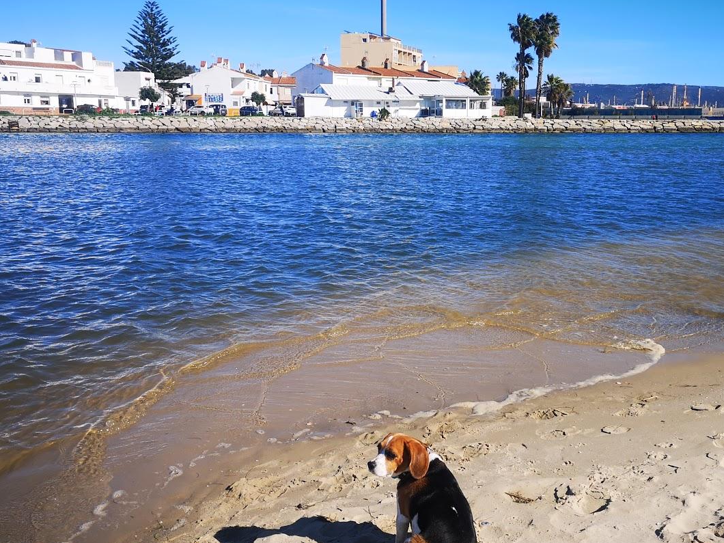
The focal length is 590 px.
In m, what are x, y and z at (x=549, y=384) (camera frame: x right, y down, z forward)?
(2.07, 1.24, 6.39)

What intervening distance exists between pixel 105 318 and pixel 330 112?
70.7 m

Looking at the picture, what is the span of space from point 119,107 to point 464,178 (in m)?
66.9

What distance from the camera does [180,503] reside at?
4.74 metres

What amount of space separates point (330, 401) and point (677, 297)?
648 cm

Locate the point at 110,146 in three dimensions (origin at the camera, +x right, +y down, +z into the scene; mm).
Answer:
(-19251, -9676, 47636)

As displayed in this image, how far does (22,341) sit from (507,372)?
6193 mm

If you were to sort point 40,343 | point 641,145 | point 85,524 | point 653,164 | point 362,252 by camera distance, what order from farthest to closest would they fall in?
1. point 641,145
2. point 653,164
3. point 362,252
4. point 40,343
5. point 85,524

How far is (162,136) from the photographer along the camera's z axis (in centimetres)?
6179

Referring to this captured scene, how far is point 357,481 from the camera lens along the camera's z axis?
15.4ft

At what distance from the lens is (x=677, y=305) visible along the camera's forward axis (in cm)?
905

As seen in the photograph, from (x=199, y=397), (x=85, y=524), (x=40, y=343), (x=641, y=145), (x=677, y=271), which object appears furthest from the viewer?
(x=641, y=145)

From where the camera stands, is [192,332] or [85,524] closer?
[85,524]

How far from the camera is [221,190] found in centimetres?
2430

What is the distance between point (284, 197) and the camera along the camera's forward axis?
73.9 ft

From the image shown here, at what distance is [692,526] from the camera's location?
3456mm

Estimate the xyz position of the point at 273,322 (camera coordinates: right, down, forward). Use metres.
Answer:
(-1.26, 0.74, 8.79)

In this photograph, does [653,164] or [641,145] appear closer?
[653,164]

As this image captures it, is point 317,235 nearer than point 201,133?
Yes

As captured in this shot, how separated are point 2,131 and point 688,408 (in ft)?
224

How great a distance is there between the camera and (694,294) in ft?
31.5

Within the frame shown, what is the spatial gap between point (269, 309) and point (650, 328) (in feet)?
18.6

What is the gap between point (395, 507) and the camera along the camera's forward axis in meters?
4.19
